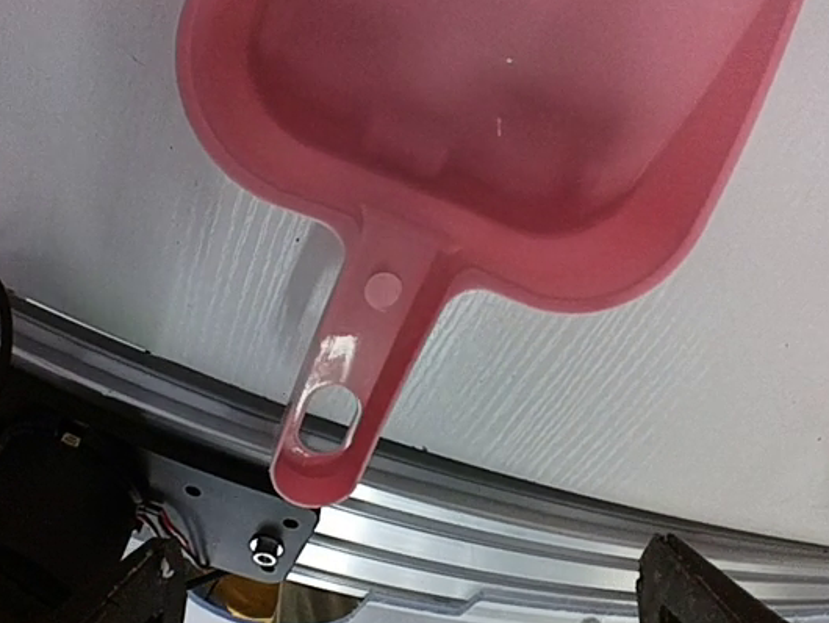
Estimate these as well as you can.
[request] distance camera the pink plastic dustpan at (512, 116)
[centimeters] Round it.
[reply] It's about 14 centimeters away.
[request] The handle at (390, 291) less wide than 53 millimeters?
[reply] yes
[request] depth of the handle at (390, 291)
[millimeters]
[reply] Estimated at 130 millimeters.
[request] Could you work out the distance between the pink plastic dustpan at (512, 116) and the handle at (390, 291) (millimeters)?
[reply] It comes to 59 millimeters.
